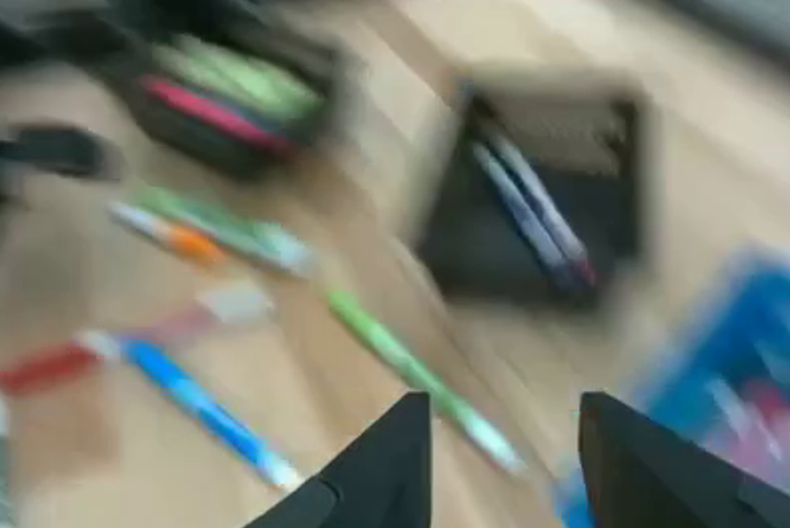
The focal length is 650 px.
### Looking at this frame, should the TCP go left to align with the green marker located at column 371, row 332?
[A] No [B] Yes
B

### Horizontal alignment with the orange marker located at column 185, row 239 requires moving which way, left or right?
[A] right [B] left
B

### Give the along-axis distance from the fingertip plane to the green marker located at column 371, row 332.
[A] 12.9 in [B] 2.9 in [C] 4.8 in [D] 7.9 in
D

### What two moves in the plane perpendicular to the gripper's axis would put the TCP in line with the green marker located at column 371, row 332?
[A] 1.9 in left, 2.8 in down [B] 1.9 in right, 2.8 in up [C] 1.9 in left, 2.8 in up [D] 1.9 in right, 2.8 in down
A

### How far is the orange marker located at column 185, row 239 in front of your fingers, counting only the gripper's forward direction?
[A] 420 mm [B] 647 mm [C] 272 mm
C

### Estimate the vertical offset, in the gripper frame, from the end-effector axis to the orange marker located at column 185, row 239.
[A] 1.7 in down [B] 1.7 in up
A

